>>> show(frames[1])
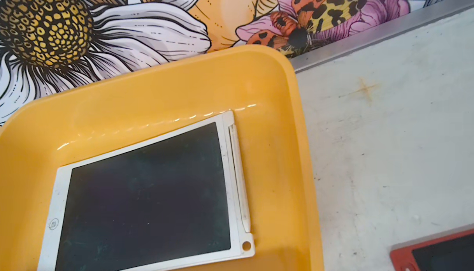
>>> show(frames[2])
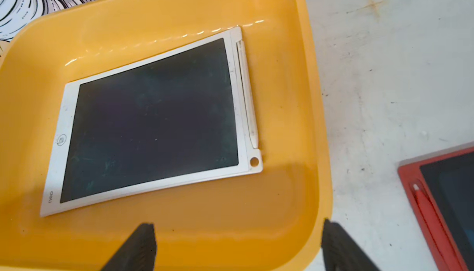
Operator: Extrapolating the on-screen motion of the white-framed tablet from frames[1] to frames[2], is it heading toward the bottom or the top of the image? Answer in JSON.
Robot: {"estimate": "the top"}
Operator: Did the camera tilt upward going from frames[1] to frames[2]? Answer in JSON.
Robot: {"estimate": "no"}
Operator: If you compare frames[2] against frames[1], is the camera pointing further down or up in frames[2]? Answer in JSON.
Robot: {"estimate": "down"}
